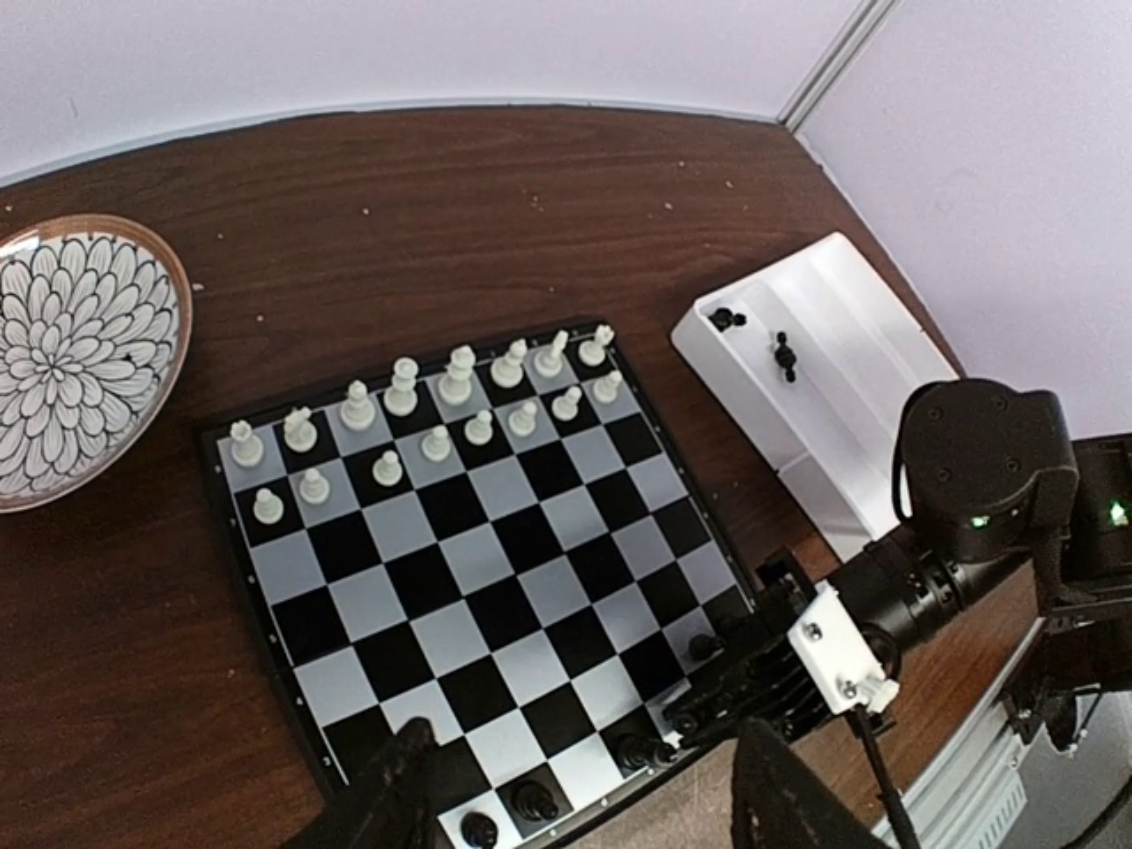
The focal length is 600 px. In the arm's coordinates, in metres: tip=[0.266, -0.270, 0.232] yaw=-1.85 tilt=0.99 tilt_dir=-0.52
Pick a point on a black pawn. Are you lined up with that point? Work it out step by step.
Black pawn: at (478, 826)
Going straight down, the gripper lands at: (439, 744)
Gap right in the image ≈ 0.019 m
Gap up in the image ≈ -0.041 m
Image right, in the arm's axes = (cos(yaw), sin(yaw)) = (cos(-1.85), sin(-1.85)) = (-0.276, -0.961)
Image up, in the arm's axes = (-sin(yaw), cos(yaw)) = (0.961, -0.276)
Move = gap right * image right + gap up * image up = 0.019 * (-0.276, -0.961) + (-0.041) * (0.961, -0.276) = (-0.045, -0.007) m
Goal = tip + move = (0.266, -0.270) + (-0.045, -0.007) = (0.221, -0.277) m
Length of the move = sqrt((-0.045)^2 + (-0.007)^2) = 0.046 m
Lined up (within 0.02 m)? 0.046 >= 0.02, so no
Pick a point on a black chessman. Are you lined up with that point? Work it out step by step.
Black chessman: at (639, 752)
Going straight down, the gripper lands at: (439, 744)
Gap right in the image ≈ 0.104 m
Gap up in the image ≈ -0.001 m
Image right, in the arm's axes = (cos(yaw), sin(yaw)) = (cos(-1.85), sin(-1.85)) = (-0.276, -0.961)
Image up, in the arm's axes = (-sin(yaw), cos(yaw)) = (0.961, -0.276)
Move = gap right * image right + gap up * image up = 0.104 * (-0.276, -0.961) + (-0.001) * (0.961, -0.276) = (-0.030, -0.100) m
Goal = tip + move = (0.266, -0.270) + (-0.030, -0.100) = (0.236, -0.370) m
Length of the move = sqrt((-0.030)^2 + (-0.100)^2) = 0.104 m
Lined up (within 0.02 m)? 0.104 >= 0.02, so no
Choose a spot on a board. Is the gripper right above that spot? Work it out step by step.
Board: at (513, 596)
Going straight down, the gripper lands at: (439, 744)
Gap right in the image ≈ 0.032 m
Gap up in the image ≈ 0.081 m
Image right, in the arm's axes = (cos(yaw), sin(yaw)) = (cos(-1.85), sin(-1.85)) = (-0.276, -0.961)
Image up, in the arm's axes = (-sin(yaw), cos(yaw)) = (0.961, -0.276)
Move = gap right * image right + gap up * image up = 0.032 * (-0.276, -0.961) + 0.081 * (0.961, -0.276) = (0.069, -0.053) m
Goal = tip + move = (0.266, -0.270) + (0.069, -0.053) = (0.335, -0.323) m
Length of the move = sqrt(0.069^2 + (-0.053)^2) = 0.087 m
Lined up (within 0.02 m)? 0.087 >= 0.02, so no
